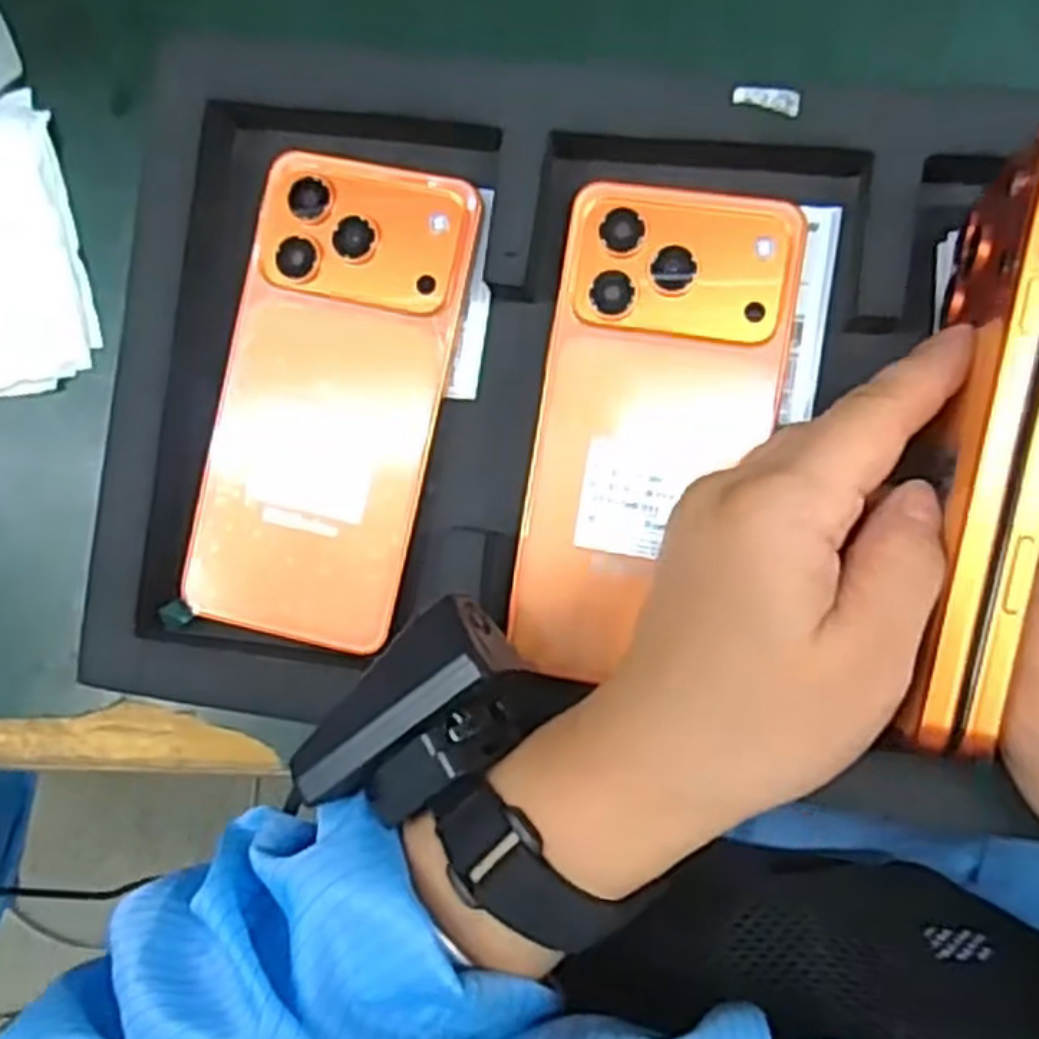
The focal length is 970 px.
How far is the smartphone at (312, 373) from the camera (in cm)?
33.2
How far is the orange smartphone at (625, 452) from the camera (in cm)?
31.7
